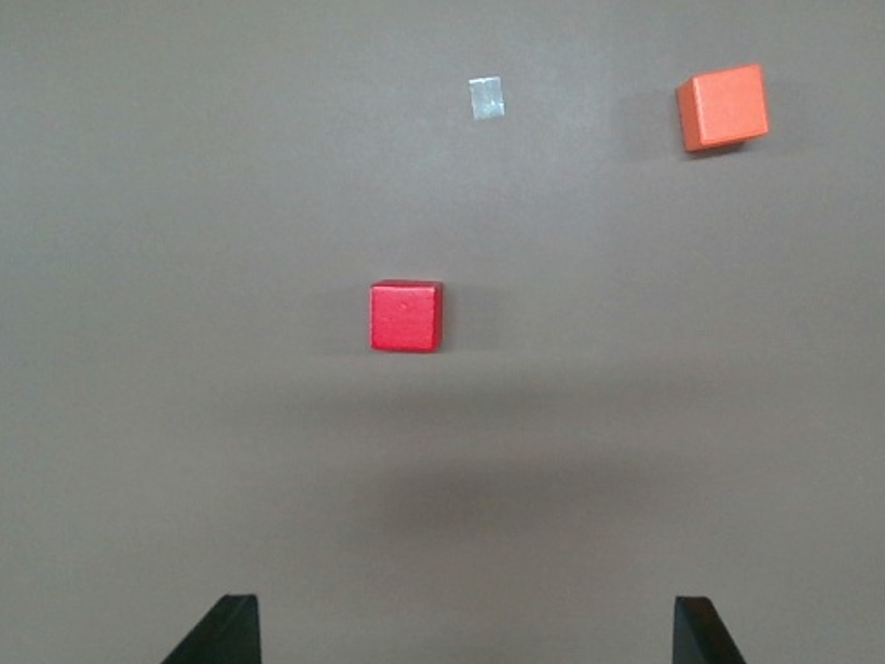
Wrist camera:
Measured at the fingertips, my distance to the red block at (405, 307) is 373 millimetres.
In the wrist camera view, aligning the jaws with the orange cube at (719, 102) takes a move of 157 millimetres to the right and 207 millimetres up.
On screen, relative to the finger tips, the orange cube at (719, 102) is higher.
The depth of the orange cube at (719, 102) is 500 millimetres.
